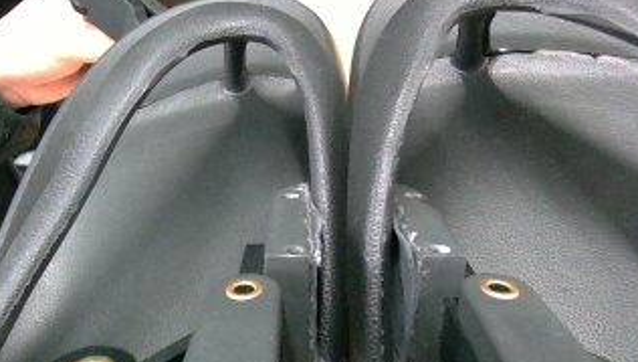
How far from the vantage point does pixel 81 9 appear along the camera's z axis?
0.855ft

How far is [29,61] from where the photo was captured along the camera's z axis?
0.29 meters

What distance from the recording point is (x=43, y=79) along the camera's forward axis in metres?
0.30

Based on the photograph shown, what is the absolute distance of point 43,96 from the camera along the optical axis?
317 mm

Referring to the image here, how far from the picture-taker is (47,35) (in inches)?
11.20

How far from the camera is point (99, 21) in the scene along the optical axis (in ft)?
0.85

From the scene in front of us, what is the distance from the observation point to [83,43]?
280mm

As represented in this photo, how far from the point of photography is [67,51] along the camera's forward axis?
28.5 cm

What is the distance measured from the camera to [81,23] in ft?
0.90
